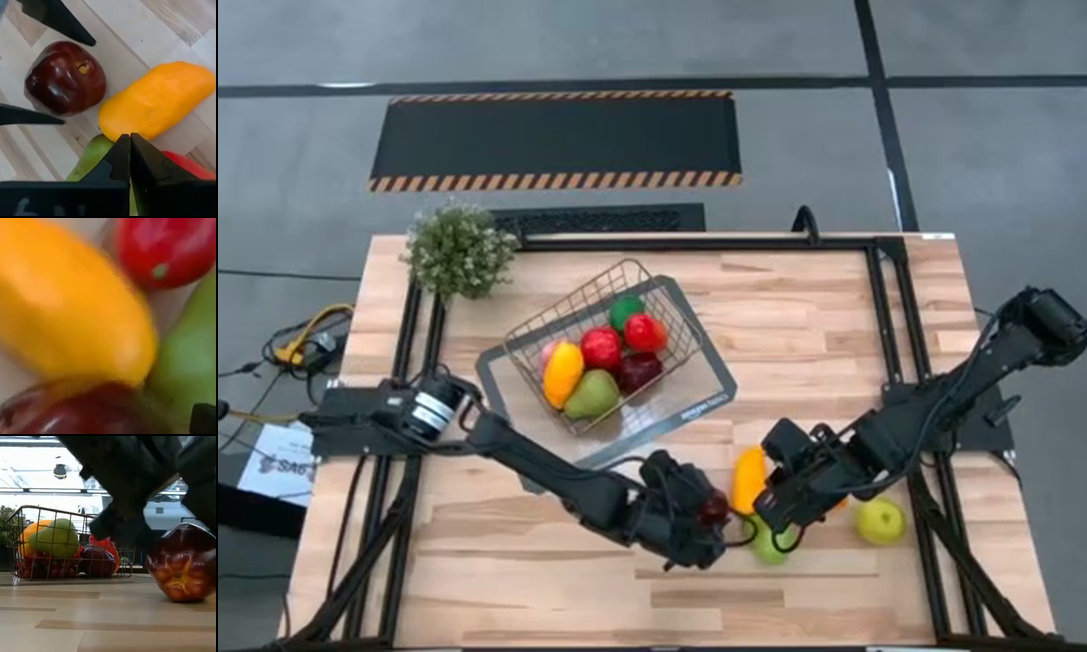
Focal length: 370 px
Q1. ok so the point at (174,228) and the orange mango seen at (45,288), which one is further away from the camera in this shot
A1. The point at (174,228)

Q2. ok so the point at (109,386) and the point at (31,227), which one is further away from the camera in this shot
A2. The point at (31,227)

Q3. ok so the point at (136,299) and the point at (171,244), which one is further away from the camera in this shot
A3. The point at (171,244)

